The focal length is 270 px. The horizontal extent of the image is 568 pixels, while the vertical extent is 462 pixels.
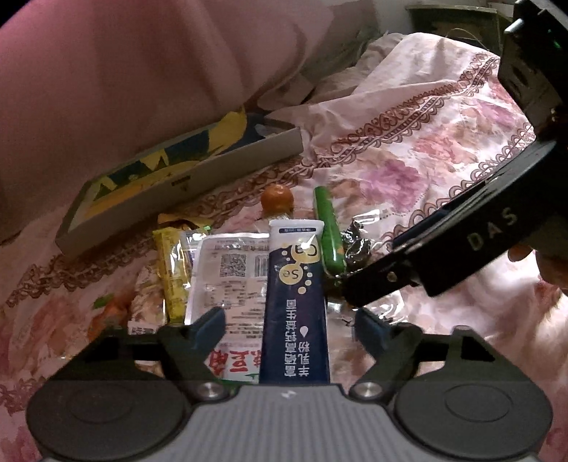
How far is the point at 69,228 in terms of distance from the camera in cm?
28.7

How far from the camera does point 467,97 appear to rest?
0.345 metres

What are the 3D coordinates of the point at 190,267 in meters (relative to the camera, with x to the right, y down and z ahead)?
(-0.075, 0.028, 0.205)

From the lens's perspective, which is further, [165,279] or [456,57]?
[456,57]

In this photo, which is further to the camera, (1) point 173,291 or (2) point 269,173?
(2) point 269,173

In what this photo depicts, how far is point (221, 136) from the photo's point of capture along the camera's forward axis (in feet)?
1.560

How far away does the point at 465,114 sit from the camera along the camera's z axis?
32.7 centimetres

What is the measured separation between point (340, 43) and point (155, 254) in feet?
2.638

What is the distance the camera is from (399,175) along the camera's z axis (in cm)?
27.9

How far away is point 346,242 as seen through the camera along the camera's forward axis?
0.646 ft

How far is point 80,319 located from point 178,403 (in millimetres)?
257

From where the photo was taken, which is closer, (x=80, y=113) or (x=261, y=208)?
(x=261, y=208)

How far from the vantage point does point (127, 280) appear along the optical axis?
24.5 centimetres

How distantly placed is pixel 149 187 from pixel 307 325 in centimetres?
23.3

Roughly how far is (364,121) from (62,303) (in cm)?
47.4

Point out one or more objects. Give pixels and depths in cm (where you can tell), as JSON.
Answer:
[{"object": "yellow bar", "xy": [170, 270], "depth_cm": 19.8}, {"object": "clear pouch", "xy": [227, 274]}]

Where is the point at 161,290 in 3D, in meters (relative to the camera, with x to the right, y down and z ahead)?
(-0.097, 0.046, 0.194)

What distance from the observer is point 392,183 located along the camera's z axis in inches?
10.79
